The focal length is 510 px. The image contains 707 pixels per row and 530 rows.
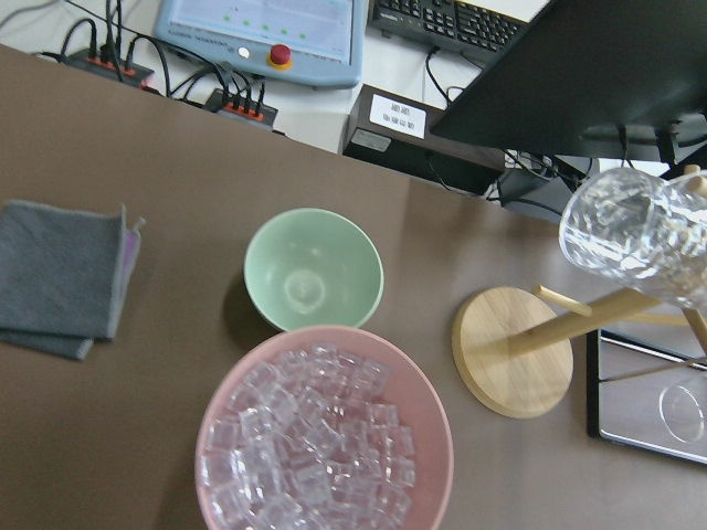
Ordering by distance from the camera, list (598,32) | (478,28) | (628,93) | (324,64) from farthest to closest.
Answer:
1. (478,28)
2. (324,64)
3. (628,93)
4. (598,32)

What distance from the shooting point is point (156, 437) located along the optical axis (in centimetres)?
44.2

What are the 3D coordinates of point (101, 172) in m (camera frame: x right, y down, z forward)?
(-0.260, -0.093, 0.523)

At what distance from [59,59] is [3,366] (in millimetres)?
431

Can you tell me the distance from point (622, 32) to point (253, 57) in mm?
484

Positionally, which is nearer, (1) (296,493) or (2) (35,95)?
(1) (296,493)

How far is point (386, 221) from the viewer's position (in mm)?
606

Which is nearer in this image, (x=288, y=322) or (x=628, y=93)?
(x=288, y=322)

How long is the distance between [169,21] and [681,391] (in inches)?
32.86

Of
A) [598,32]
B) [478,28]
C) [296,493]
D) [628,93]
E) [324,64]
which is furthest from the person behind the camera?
[478,28]

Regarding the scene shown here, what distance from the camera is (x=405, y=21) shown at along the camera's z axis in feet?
2.877

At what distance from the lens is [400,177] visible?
64.1cm

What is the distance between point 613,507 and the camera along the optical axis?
0.544 m

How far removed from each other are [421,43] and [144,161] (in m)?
0.571

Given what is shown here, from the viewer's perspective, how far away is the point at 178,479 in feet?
1.424

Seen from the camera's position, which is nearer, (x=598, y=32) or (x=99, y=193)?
(x=598, y=32)

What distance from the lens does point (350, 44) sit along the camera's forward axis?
2.650 feet

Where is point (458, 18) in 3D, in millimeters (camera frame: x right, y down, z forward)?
(189, -445, 925)

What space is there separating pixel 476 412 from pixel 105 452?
35.7 cm

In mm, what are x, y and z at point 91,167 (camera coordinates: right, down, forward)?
(-270, -98, 522)

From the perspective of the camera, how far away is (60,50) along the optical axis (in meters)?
0.682

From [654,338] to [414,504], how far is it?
0.421 meters

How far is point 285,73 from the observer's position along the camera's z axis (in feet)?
2.430
